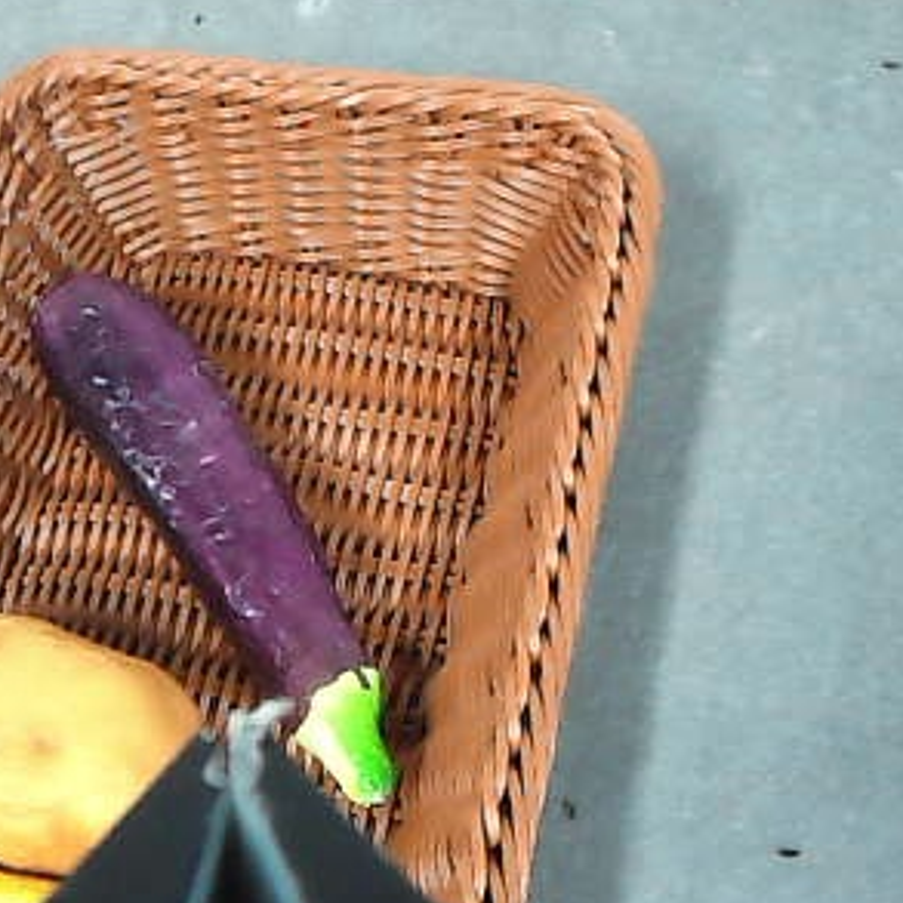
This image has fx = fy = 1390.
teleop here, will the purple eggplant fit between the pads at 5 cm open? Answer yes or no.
Yes.
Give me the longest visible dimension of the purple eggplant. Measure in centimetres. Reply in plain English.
About 15.1 cm, I think.
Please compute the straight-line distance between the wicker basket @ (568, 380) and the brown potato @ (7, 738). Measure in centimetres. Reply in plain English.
Estimated: 15.8 cm.
